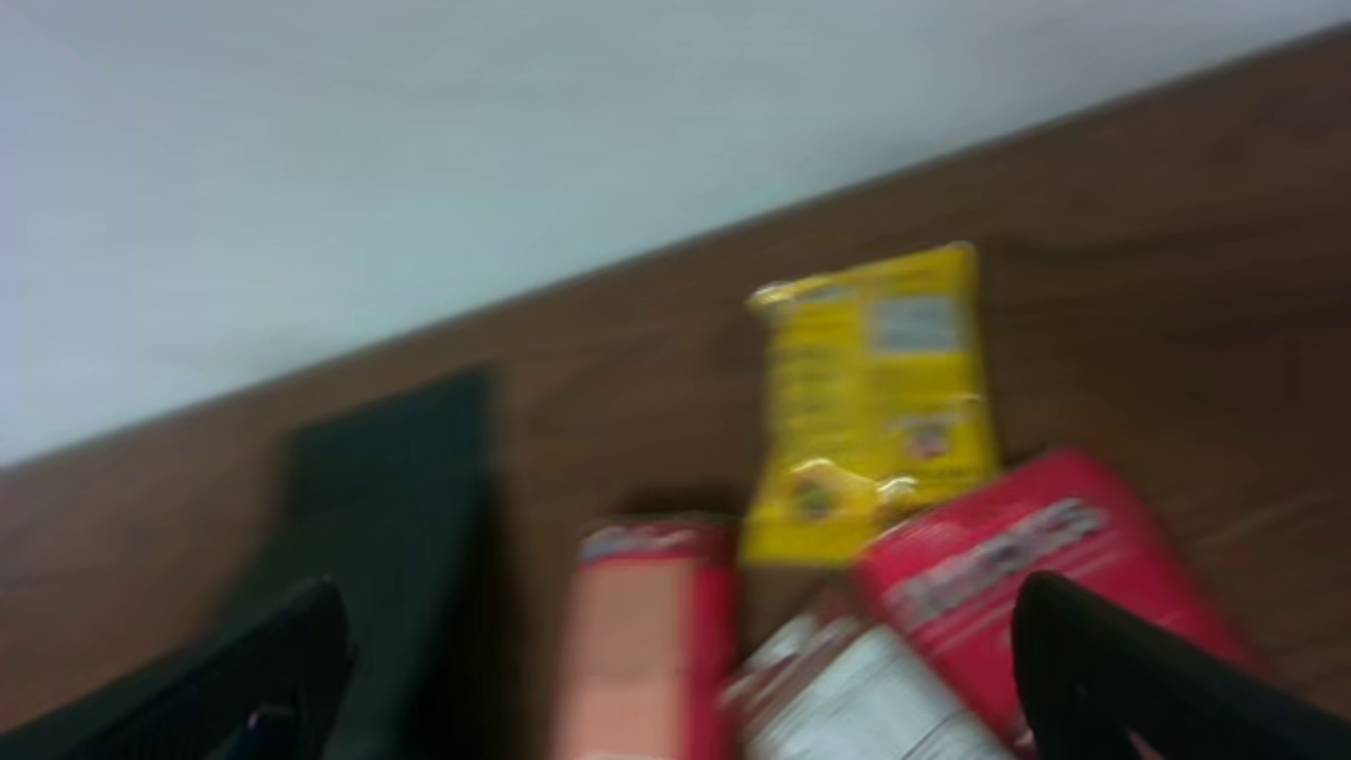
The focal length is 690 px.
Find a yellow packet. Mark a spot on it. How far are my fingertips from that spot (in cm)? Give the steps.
Where the fingertips would meet: at (667, 628), depth ≈ 9.5 cm
Yellow packet: at (879, 410), depth ≈ 35.4 cm
Ahead = object depth − fingertip depth = 35.4 − 9.5 = 25.9 cm
Right of the fingertips ≈ 10.9 cm
Down from the fingertips ≈ -1.8 cm
Distance = √(ahead² + right² + down²) = √(25.9² + 10.9² + (-1.8)²) = 28.2 cm
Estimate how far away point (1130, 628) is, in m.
0.074
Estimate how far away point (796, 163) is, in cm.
43.6
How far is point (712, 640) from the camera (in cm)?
32.0
